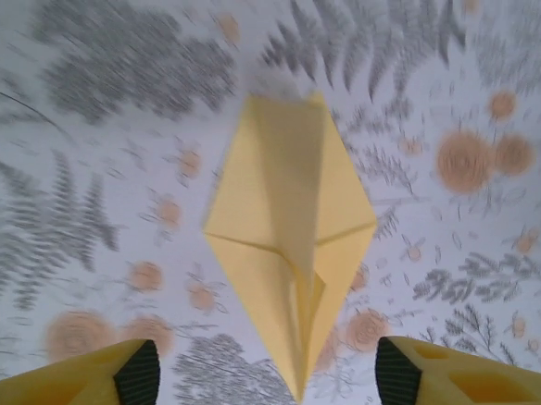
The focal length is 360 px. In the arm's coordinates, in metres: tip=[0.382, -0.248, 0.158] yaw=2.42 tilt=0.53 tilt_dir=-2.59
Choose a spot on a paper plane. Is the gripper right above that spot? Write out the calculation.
Paper plane: pixel (289, 231)
Where the gripper would land: (227, 286)
Error right in the image ~ 0.040 m
Error up in the image ~ 0.035 m
Image right, in the arm's axes = (cos(yaw), sin(yaw)) = (cos(2.42), sin(2.42)) = (-0.751, 0.661)
Image up, in the arm's axes = (-sin(yaw), cos(yaw)) = (-0.661, -0.751)
Move = error right * image right + error up * image up = 0.040 * (-0.751, 0.661) + 0.035 * (-0.661, -0.751) = (-0.053, 0.000) m
Goal = tip + move = (0.382, -0.248) + (-0.053, 0.000) = (0.329, -0.248) m
Length of the move = sqrt((-0.053)**2 + 0.000**2) = 0.053 m
Lined up (within 0.02 m)? 0.053 >= 0.02, so no
